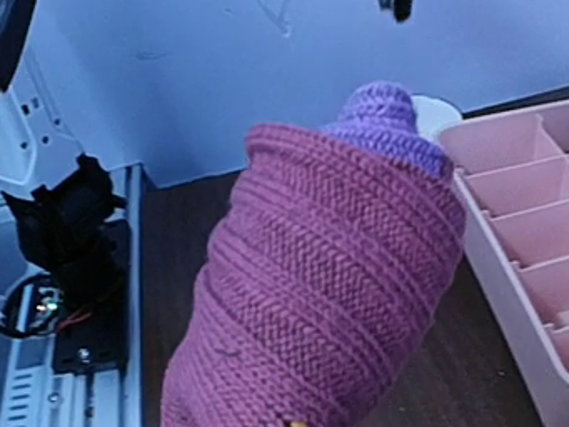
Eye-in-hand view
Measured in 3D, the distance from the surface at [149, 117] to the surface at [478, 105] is forty-five centimetres.
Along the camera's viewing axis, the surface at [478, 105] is seventy-six centimetres out.
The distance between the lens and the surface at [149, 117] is sixty-eight centimetres.
